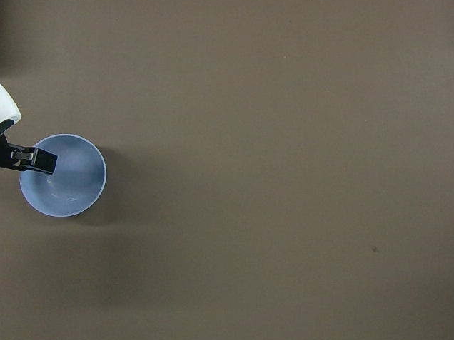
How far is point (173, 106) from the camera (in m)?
0.868
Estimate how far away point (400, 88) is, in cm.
87.1
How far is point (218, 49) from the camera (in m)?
0.876
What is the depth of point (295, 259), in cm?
83.5
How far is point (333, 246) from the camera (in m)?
0.836
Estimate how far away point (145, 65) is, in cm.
87.4
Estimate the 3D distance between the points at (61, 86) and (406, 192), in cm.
63.2
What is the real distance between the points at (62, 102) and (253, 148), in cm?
34.5
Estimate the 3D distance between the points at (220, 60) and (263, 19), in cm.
10.7
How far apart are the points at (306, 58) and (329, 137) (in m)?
0.149
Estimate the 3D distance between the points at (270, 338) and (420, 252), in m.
0.292
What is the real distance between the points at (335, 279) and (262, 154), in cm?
24.6
